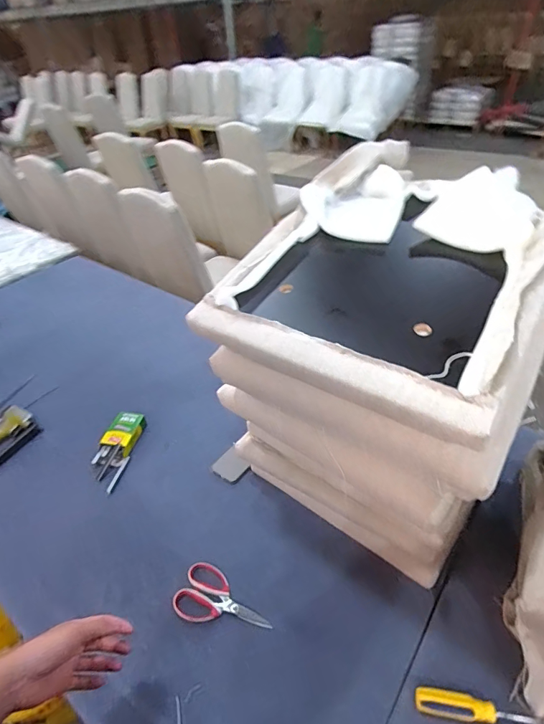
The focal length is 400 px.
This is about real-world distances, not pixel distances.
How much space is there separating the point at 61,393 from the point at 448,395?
1.212 meters

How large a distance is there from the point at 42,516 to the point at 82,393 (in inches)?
17.05

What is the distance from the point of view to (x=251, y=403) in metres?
0.772

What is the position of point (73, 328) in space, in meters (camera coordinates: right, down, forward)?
(-0.831, -0.140, 1.688)

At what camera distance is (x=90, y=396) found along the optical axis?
1.276m

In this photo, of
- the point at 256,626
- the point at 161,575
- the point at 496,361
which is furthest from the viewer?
the point at 161,575

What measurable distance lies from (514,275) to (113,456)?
97.0 cm

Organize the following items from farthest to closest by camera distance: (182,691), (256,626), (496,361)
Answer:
1. (256,626)
2. (182,691)
3. (496,361)

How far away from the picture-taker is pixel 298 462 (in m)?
0.861

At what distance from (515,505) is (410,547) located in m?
0.322

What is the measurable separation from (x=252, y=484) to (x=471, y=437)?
62.4cm

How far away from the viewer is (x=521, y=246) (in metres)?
0.577

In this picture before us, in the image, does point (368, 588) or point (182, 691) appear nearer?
point (182, 691)

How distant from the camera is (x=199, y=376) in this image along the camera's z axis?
1.321m

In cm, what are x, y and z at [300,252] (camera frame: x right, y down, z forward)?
(4.9, -18.9, 69.6)

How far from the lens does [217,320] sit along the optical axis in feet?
2.047

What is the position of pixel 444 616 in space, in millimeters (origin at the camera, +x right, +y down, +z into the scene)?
(320, 473, 746)

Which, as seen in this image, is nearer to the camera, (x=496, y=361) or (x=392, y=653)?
(x=496, y=361)

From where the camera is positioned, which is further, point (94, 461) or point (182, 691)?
point (94, 461)

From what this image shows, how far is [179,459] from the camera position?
1.050m

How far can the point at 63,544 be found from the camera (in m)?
0.909

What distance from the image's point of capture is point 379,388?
487mm

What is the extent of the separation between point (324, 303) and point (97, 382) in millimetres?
981
